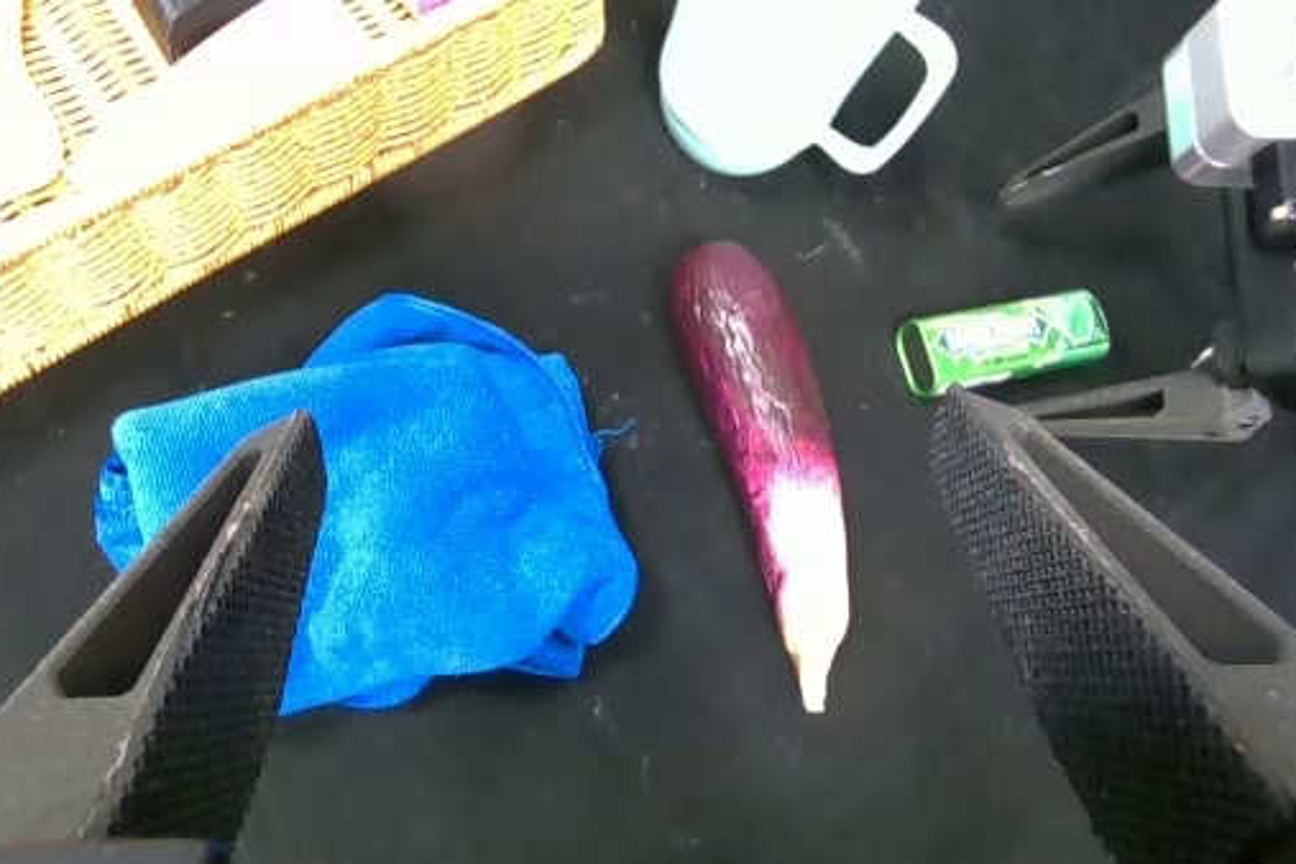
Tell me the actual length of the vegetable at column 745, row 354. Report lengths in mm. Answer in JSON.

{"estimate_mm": 151}

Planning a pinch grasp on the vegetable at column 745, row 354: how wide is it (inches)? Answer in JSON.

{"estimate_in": 1.4}

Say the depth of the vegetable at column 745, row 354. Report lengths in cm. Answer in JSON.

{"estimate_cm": 29.3}

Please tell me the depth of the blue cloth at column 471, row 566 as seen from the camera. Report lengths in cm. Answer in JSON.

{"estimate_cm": 25.1}

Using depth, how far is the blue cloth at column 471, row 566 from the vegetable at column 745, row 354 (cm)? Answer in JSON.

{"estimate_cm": 12.3}

